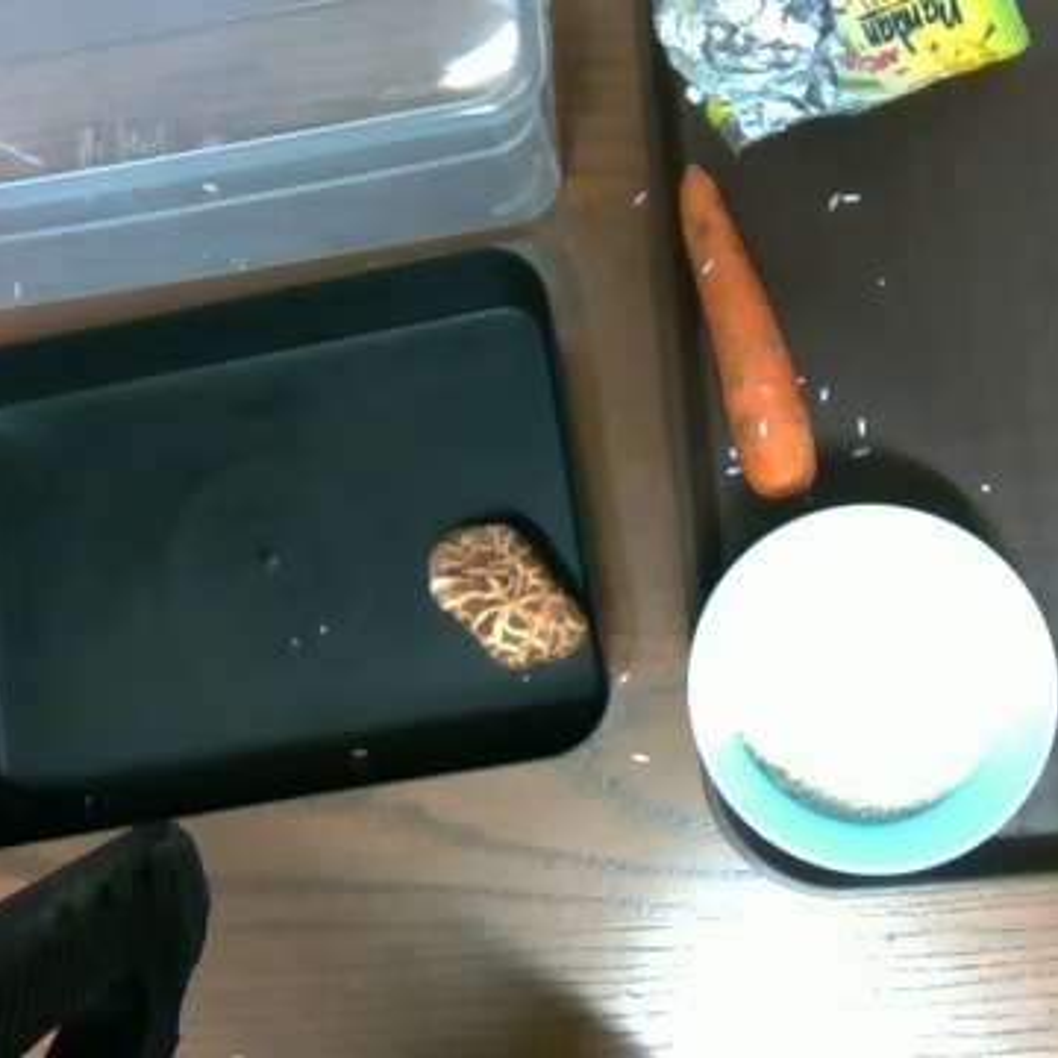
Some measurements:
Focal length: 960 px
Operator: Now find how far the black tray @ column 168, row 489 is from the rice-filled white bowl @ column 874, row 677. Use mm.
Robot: roughly 290 millimeters
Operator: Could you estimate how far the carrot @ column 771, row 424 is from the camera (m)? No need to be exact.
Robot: It's about 0.34 meters away.
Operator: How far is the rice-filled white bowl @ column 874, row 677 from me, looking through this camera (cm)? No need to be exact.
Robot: 35 centimeters, roughly.
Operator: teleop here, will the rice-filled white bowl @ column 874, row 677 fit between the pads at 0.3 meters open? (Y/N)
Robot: Y
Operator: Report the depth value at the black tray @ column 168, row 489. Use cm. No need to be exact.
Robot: About 39 centimeters from the camera.
